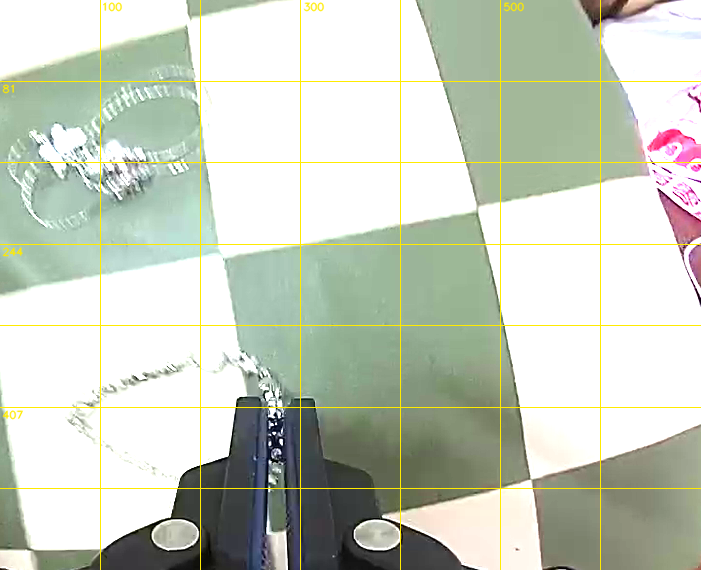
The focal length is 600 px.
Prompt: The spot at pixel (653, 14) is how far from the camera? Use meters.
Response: Approximately 0.524 m.

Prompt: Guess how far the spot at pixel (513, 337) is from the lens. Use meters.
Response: Approximately 0.163 m.

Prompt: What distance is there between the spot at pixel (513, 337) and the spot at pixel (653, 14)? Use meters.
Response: Approximately 0.542 m.

